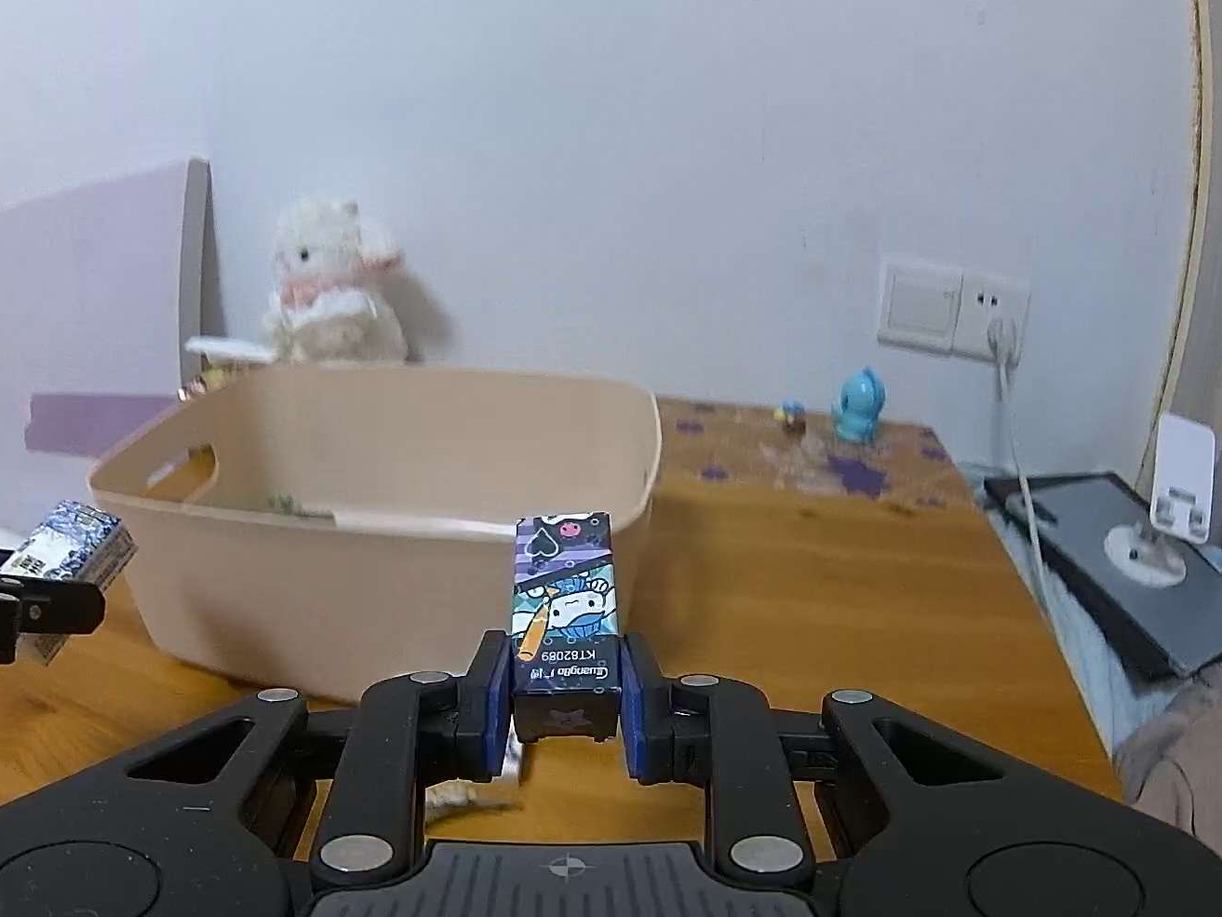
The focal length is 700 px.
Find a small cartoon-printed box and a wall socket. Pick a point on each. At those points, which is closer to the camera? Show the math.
Small cartoon-printed box: pixel (562, 633), depth ≈ 13.2 cm
Wall socket: pixel (987, 297), depth ≈ 62.3 cm
Comparison: 13.2 < 62.3
Closer: small cartoon-printed box
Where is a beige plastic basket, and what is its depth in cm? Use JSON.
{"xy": [423, 465], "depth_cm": 47.9}
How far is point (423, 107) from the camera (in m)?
0.653
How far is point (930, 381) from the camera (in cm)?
68.2
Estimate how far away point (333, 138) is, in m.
0.682
